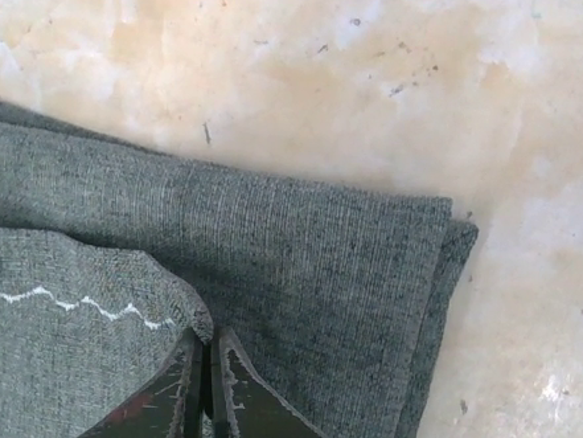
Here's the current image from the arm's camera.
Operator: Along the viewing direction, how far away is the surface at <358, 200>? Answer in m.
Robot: Around 0.158 m
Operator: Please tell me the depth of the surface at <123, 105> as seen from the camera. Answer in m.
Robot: Around 0.193 m
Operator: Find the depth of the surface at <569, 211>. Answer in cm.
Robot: Around 16.4 cm
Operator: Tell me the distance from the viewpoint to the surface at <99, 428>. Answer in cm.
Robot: Around 7.9 cm
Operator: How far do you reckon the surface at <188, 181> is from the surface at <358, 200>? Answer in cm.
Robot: Around 4.9 cm
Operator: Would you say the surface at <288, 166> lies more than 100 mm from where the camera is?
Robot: Yes
